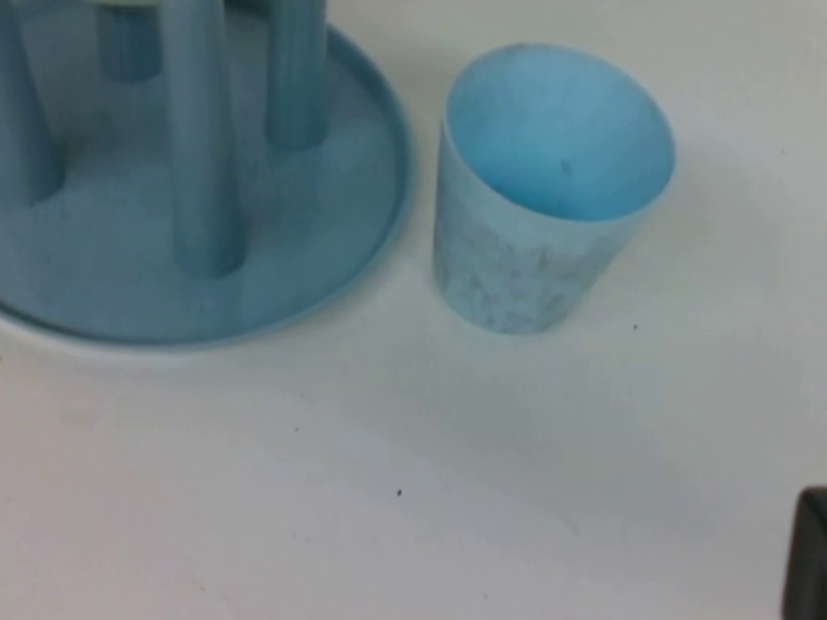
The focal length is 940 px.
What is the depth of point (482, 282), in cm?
32.9
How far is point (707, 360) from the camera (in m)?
0.376
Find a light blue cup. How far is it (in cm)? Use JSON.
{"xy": [556, 147], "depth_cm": 34.8}
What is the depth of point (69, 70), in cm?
38.3
